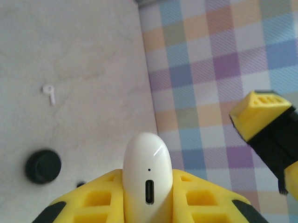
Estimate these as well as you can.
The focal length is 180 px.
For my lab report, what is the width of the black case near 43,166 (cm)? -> 4.7
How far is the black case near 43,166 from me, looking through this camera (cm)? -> 24.6
